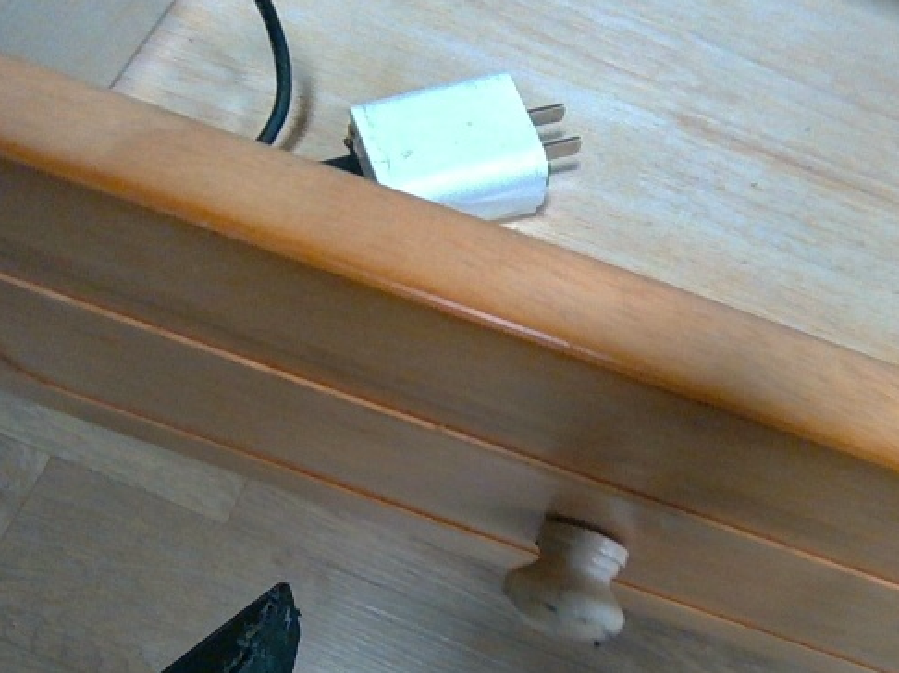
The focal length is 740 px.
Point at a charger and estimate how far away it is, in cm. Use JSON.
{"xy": [461, 146], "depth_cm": 18.9}
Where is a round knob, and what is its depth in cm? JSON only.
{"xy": [563, 596], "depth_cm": 13.7}
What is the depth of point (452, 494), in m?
0.159
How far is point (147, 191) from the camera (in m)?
0.085
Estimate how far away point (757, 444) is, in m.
0.092
